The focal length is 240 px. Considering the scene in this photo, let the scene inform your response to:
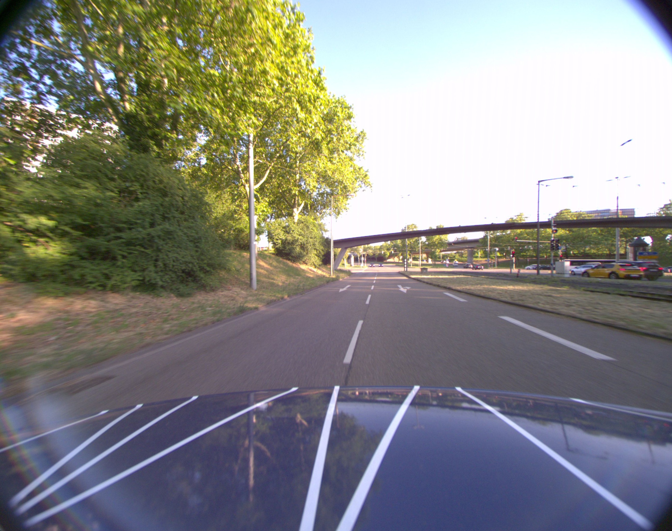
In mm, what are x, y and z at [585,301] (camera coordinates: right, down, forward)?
(8420, 1128, 8003)

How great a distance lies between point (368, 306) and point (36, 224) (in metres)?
9.59

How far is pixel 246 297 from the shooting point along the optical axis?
36.3 ft

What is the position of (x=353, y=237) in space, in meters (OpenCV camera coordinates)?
(2.72, -5.04, 39.47)

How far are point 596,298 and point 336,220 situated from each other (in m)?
34.1

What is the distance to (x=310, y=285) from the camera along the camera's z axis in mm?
17468

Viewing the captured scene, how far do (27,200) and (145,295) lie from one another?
11.9 feet

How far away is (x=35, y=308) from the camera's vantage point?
5616 mm

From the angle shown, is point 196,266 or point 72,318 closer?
point 72,318

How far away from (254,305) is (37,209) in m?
6.51

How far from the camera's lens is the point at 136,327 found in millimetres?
6067

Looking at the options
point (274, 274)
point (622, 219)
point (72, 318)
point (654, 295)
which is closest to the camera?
point (72, 318)

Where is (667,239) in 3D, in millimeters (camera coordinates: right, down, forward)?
(81284, -6983, 58061)

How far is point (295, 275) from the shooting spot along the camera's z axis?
70.5ft

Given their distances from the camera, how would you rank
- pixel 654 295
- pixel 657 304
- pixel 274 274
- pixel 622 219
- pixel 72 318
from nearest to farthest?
pixel 72 318 < pixel 657 304 < pixel 654 295 < pixel 274 274 < pixel 622 219

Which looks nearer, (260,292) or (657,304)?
(657,304)

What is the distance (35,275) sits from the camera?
577 cm

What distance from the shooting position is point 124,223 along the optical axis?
25.4 feet

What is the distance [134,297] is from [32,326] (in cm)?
269

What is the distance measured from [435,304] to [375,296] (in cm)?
332

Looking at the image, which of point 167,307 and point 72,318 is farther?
point 167,307

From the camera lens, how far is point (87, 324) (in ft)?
18.9

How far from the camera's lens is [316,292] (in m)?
15.3
